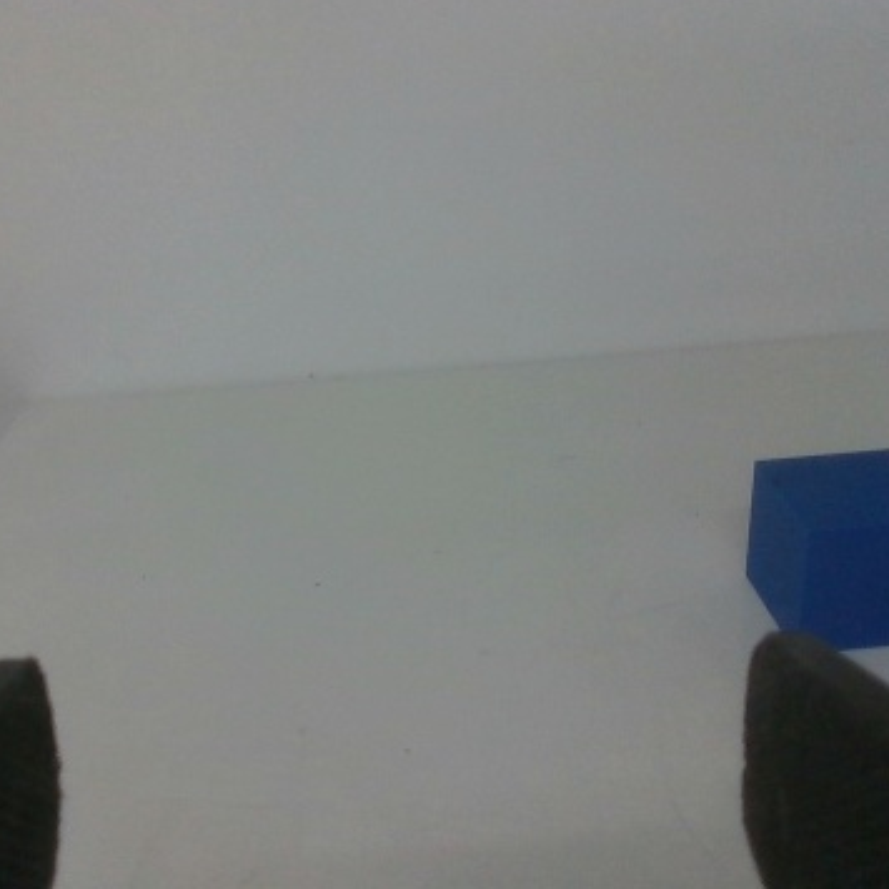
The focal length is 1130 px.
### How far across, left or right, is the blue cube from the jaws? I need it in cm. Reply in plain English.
The horizontal offset in the image from the tool tip to the blue cube is 15.3 cm to the right.

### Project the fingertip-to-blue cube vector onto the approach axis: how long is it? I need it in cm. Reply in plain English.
In the pointing direction, the distance still to close between the jaws and the blue cube is 23.6 cm.

